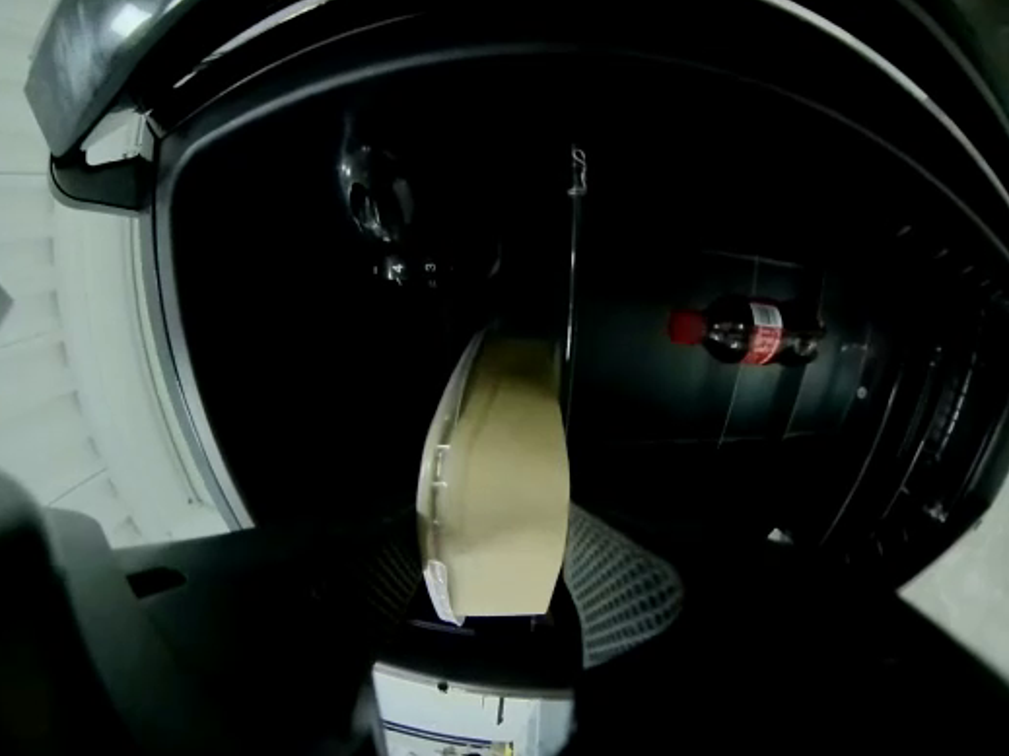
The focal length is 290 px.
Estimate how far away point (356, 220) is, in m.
0.104
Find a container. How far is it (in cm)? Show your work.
Location: (498, 475)
Edges: (418, 476), (568, 476)
Apparent size = 568 - 418 = 150 px
Actual size ~ 5.2 cm
Depth = focal length * actual size / apparent size = 290 * 5.2 / 150 = 10.1 cm
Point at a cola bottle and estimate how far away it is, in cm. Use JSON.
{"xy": [747, 335], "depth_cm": 19.3}
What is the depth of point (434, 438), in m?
0.103
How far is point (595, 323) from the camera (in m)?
0.319
